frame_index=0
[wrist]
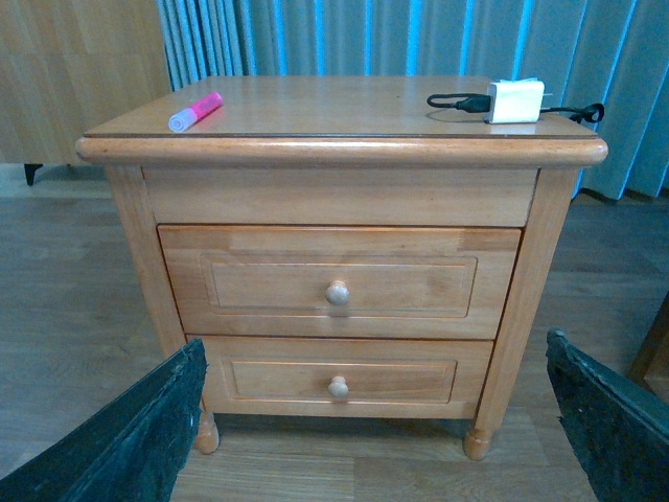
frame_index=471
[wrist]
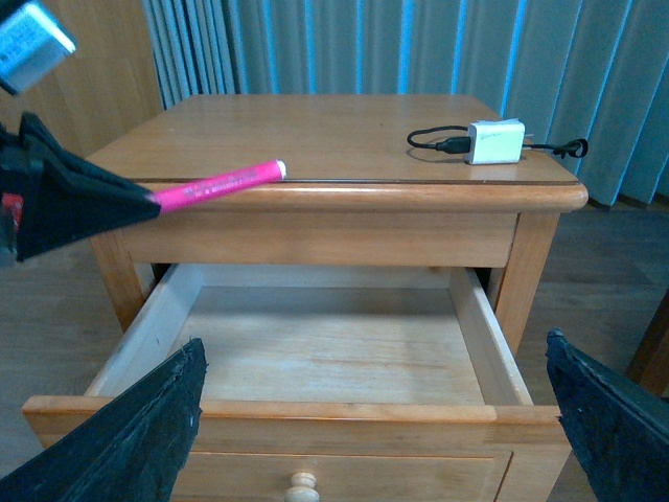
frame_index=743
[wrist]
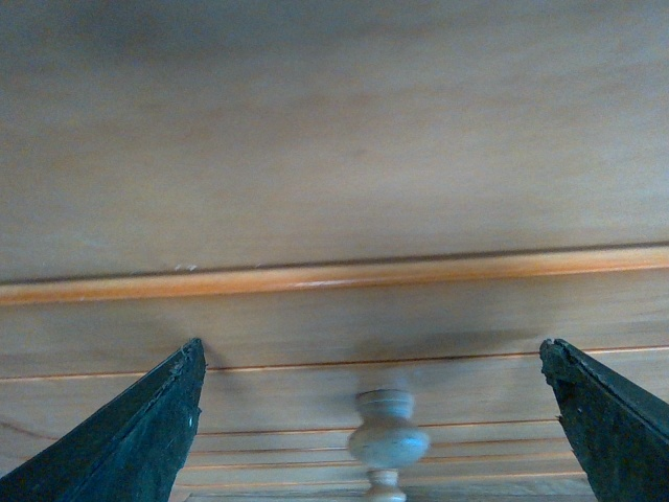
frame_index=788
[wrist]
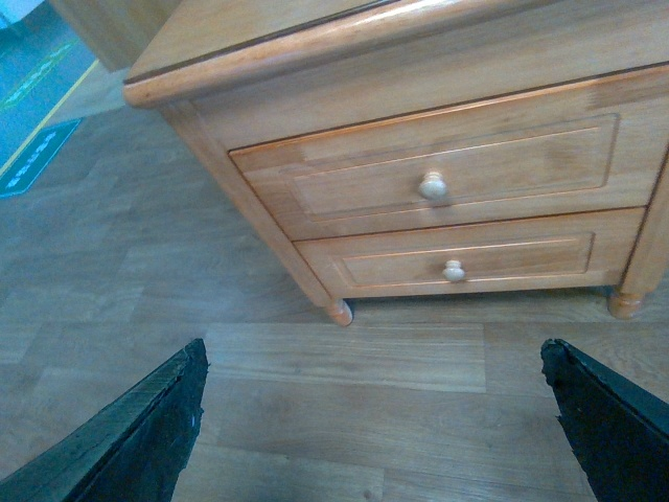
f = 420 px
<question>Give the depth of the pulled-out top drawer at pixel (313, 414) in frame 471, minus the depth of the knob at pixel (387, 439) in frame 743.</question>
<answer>0.142 m</answer>
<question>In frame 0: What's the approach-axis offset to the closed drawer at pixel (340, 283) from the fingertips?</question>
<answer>0.302 m</answer>
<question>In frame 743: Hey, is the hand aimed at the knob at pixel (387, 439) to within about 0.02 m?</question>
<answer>no</answer>
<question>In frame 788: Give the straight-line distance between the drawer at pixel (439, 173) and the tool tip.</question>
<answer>0.320 m</answer>
